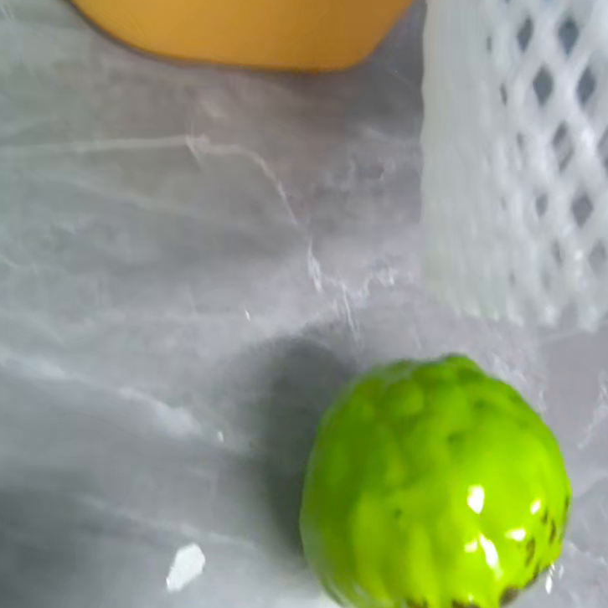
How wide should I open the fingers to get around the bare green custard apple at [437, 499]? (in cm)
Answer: 7.0 centimeters.
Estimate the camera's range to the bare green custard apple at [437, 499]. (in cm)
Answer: 13.2 centimeters.
